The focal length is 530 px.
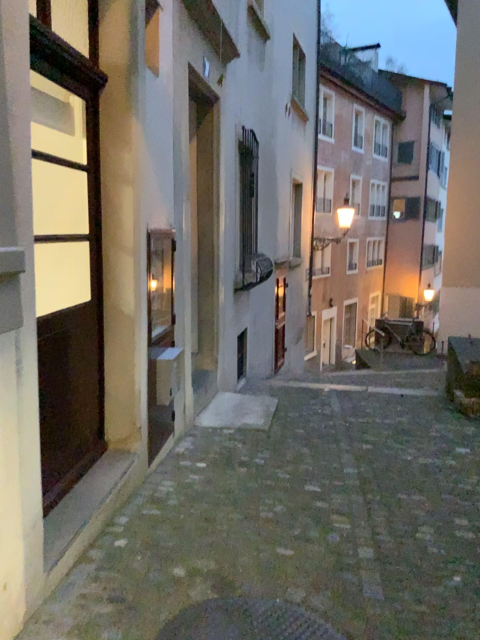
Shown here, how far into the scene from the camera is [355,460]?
3.79 metres

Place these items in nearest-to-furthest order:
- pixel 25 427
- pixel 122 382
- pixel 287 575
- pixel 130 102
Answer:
pixel 25 427, pixel 287 575, pixel 130 102, pixel 122 382

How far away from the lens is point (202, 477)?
133 inches

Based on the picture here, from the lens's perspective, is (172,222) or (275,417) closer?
(172,222)

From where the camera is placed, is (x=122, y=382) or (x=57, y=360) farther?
(x=122, y=382)

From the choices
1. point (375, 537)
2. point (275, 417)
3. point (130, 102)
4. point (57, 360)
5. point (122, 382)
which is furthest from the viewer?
point (275, 417)

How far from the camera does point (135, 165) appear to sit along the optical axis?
293 cm

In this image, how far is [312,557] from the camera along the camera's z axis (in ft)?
8.02

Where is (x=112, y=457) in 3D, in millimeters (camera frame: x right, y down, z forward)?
(-725, 829, 3061)

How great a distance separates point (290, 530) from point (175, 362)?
151 centimetres

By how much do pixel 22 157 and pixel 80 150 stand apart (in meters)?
1.66

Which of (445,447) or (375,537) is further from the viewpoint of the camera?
(445,447)

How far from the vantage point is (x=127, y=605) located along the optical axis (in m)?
2.02

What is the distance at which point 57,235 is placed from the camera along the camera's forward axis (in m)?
3.11

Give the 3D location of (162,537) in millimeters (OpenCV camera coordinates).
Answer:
(-364, 1069, 2541)

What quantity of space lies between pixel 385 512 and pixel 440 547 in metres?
0.38

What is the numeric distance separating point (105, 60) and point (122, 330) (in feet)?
4.76

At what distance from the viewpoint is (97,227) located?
9.71ft

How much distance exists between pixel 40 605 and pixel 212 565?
2.34 feet

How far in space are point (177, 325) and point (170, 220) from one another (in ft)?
2.47

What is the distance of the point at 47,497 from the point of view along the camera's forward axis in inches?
97.6

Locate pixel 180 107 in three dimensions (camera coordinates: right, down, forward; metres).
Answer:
(-0.43, -1.50, 3.89)

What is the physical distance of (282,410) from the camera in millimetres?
4941
